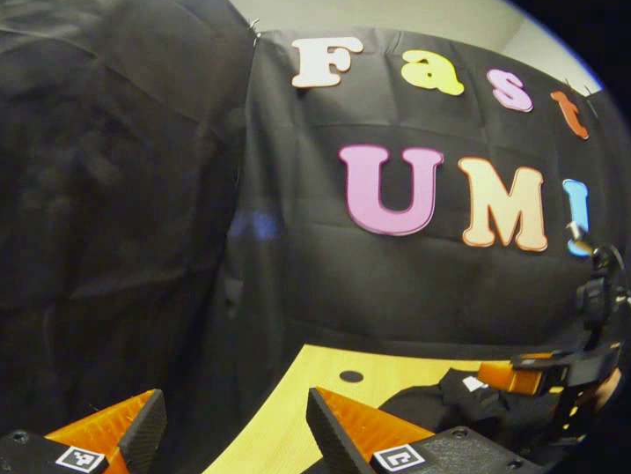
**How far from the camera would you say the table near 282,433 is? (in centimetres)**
Roughly 29.9 centimetres from the viewpoint.

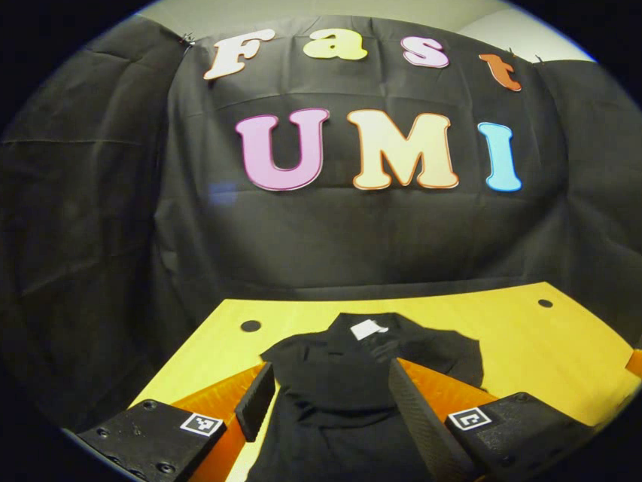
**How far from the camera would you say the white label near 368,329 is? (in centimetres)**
Roughly 44.3 centimetres from the viewpoint.

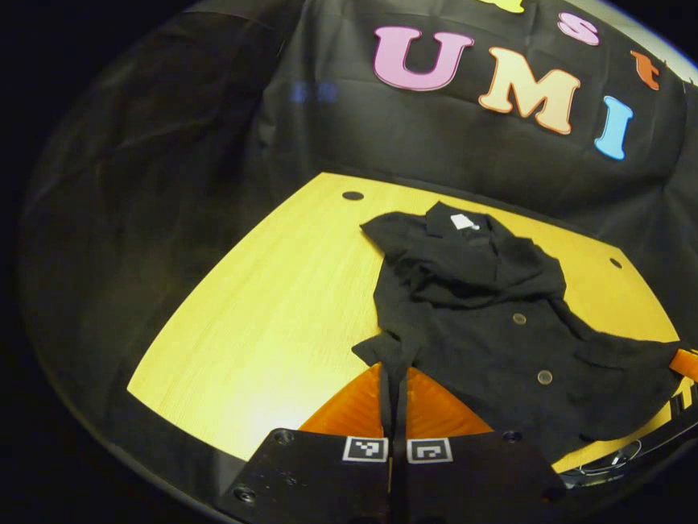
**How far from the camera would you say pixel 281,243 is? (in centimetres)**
Roughly 42.8 centimetres from the viewpoint.

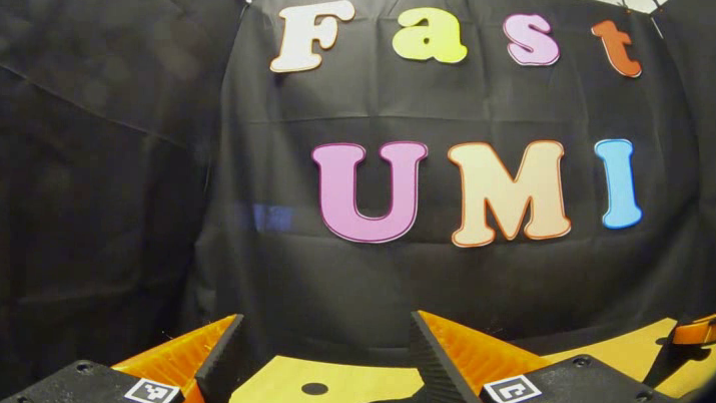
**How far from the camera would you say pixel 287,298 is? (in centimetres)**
Roughly 86.4 centimetres from the viewpoint.

